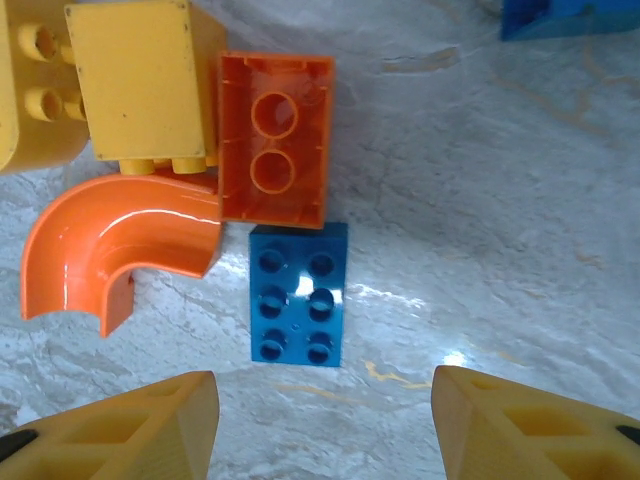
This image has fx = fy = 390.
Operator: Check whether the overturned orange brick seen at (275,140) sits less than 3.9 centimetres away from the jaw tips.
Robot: No.
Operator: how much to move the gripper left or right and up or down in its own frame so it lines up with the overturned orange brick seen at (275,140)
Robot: The sideways and vertical offset from the gripper's axis to the overturned orange brick seen at (275,140) is 1.4 centimetres left and 5.0 centimetres up.
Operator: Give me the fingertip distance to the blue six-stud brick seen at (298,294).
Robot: The fingertips are 3.9 centimetres from the blue six-stud brick seen at (298,294).
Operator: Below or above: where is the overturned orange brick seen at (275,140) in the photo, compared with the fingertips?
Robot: The overturned orange brick seen at (275,140) appears above the fingertips in the photo.
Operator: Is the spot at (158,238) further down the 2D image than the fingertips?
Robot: No.
